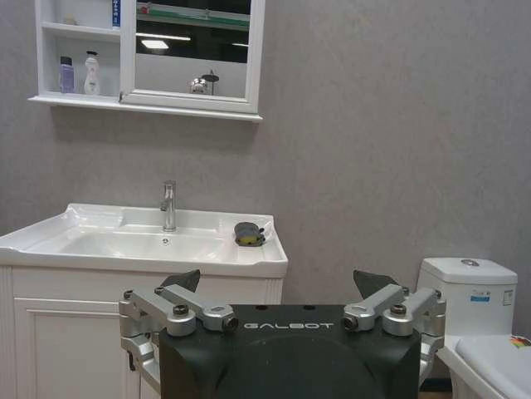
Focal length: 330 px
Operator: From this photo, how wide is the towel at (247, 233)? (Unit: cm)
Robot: roughly 10.3cm
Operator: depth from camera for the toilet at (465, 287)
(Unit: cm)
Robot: roughly 127.1cm
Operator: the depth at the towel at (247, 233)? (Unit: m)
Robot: roughly 1.144m
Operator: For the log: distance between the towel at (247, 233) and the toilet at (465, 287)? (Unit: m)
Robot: roughly 0.892m
